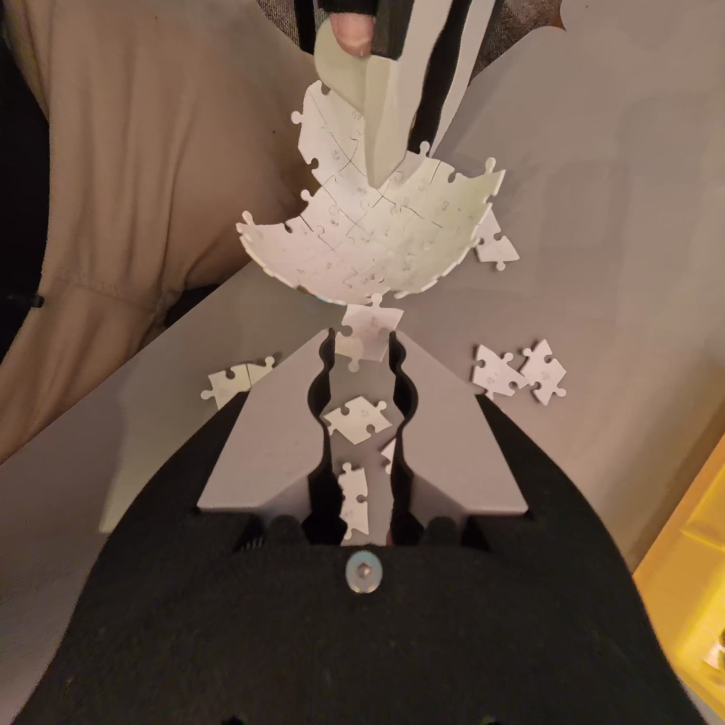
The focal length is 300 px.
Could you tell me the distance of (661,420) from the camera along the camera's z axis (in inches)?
8.11

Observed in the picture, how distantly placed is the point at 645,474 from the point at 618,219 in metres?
0.175

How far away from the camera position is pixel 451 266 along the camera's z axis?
146 mm

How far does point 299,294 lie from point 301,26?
54.8 centimetres

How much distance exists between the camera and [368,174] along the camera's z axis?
0.166 m

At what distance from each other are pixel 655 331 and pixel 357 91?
0.240 metres

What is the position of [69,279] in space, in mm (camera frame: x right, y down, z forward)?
(-195, -55, 203)

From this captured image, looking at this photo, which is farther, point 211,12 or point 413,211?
point 211,12

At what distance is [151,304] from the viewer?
259mm

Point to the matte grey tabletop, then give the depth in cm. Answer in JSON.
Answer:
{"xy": [588, 196], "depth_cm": 21.1}

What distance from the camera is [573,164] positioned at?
0.694ft

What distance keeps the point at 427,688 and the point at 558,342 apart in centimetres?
21.4

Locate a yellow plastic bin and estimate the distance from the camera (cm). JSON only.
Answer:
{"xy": [686, 529], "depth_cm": 17.3}

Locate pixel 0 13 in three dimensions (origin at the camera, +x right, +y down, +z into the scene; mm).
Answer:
(-206, -198, 173)

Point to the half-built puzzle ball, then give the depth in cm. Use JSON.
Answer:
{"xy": [372, 243], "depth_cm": 18.7}

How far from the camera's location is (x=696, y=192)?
0.711 ft

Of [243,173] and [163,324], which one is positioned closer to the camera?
[243,173]

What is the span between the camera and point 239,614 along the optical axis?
4.5 cm

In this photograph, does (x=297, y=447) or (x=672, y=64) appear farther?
(x=672, y=64)

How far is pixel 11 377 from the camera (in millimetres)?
189
